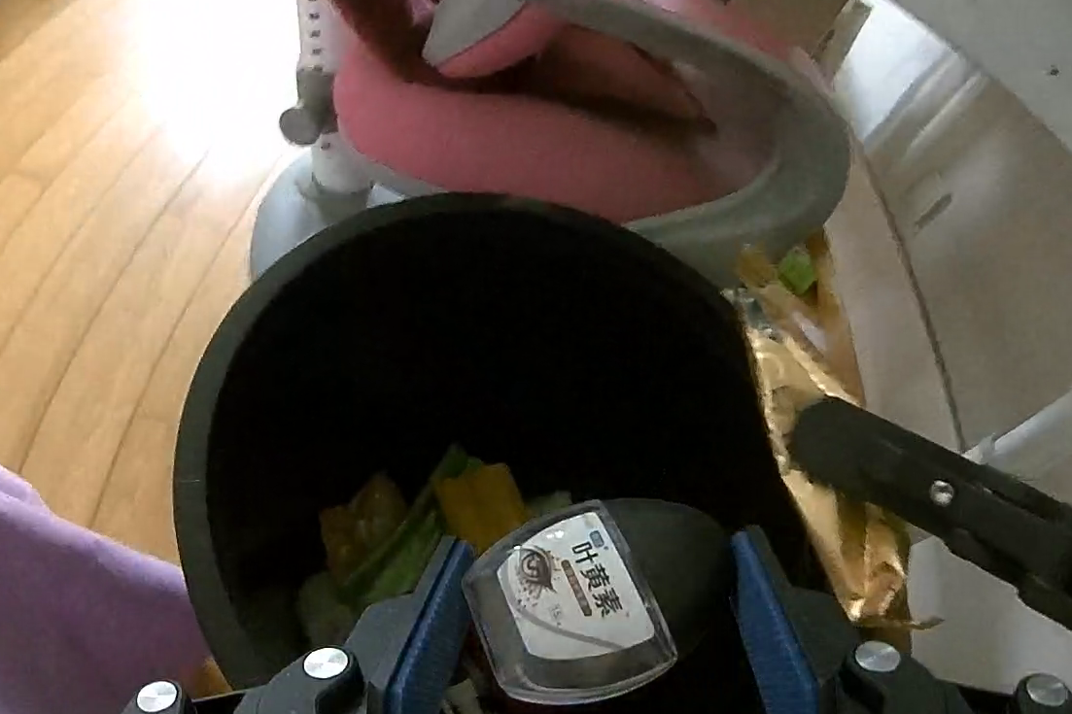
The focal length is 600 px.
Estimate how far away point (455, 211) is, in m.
0.266
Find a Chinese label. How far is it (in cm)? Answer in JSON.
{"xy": [574, 598], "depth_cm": 10.8}
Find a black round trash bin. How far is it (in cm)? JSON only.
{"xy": [542, 340], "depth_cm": 35.1}
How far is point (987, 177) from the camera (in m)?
0.755
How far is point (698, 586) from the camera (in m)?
0.112
